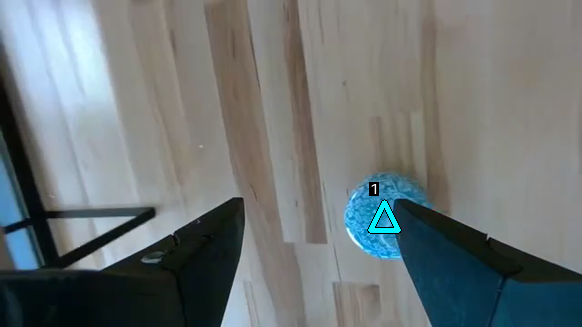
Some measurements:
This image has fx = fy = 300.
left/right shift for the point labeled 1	2.3 in right
